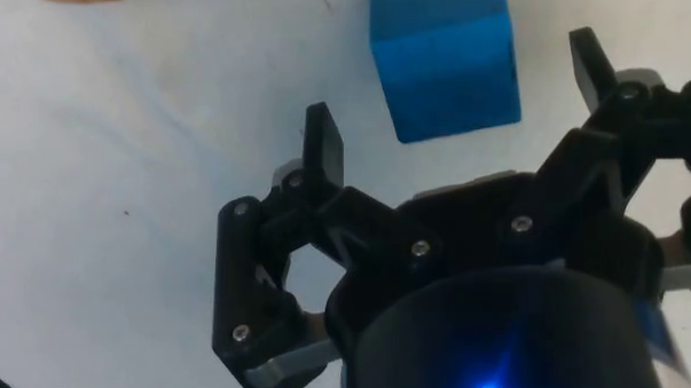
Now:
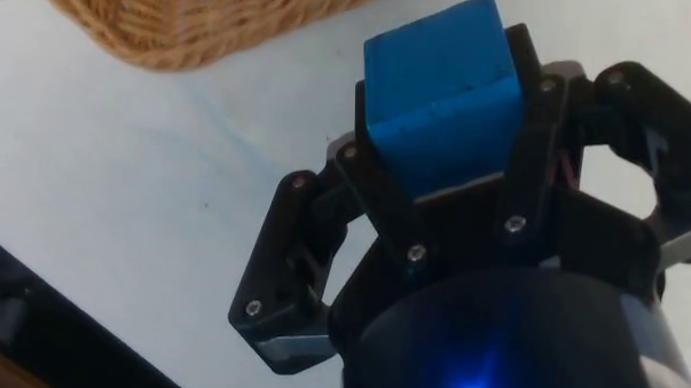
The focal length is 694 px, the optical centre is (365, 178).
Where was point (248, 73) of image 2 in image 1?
[195, 28]
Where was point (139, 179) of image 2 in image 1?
[33, 173]
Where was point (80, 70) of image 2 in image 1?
out of view
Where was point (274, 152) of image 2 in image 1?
[225, 143]
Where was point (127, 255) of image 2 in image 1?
[16, 276]
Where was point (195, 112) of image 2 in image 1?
[116, 81]
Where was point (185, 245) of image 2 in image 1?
[95, 264]
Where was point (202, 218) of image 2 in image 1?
[120, 229]
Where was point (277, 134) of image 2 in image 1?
[231, 118]
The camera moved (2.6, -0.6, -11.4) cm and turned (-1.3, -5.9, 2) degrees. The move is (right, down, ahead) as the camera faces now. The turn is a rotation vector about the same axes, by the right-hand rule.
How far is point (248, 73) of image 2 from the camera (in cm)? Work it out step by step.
In image 1: (195, 28)
Lens distortion: small
Corrected for the turn = (195, 28) rotated by (1.3, 5.9, -2) degrees = (263, 19)
Disparity in y = 19 - 73 = -54 px
Pixels from centre = 19 - 178 = -159 px
Depth = (focal length * move down - pixels from centre * move ahead) / disparity = (694 * (-0.6) - (-159) * (-11.4)) / (-54) = (-416.4 - 1812.6) / (-54) = -2229 / (-54) = 41.3 cm
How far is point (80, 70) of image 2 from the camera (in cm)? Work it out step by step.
In image 1: out of view, so can't triangulate
Depth by eye: about 41.9 cm
